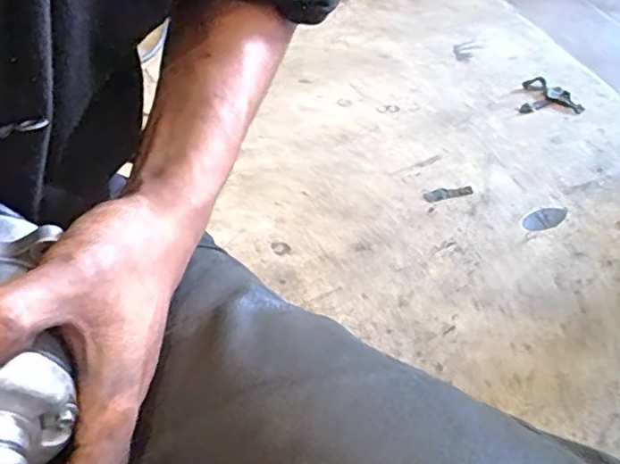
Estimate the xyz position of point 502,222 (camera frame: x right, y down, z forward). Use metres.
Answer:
(0.253, -0.012, 0.769)

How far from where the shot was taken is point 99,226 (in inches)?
8.76

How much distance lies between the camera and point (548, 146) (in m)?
0.863

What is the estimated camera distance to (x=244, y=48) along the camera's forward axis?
31.5 cm

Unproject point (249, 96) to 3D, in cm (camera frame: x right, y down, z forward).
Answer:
(-3.2, -7.2, 31.1)

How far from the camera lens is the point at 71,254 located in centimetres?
20.5

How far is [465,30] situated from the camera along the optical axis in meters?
1.075

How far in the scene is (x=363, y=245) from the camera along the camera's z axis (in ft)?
2.439

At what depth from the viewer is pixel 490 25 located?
1.066 metres

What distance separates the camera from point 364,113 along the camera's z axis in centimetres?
93.8

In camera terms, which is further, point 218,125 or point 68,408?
point 218,125

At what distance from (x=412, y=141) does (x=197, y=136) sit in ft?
2.109

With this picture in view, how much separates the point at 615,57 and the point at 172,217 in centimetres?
102.0

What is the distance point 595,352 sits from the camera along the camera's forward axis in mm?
629

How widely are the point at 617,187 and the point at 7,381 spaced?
0.815 m

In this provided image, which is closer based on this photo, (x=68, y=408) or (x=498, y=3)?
(x=68, y=408)

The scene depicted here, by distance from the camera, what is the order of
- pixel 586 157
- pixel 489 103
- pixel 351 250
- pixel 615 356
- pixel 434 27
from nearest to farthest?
1. pixel 615 356
2. pixel 351 250
3. pixel 586 157
4. pixel 489 103
5. pixel 434 27

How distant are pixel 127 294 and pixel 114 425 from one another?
0.156 ft

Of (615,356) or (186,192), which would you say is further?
(615,356)

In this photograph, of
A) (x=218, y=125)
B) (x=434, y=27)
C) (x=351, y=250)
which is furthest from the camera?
(x=434, y=27)

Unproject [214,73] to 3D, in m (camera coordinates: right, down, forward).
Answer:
(-0.049, -0.082, 0.303)

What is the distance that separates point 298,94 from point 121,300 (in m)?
0.796

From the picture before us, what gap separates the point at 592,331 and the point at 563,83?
468 millimetres
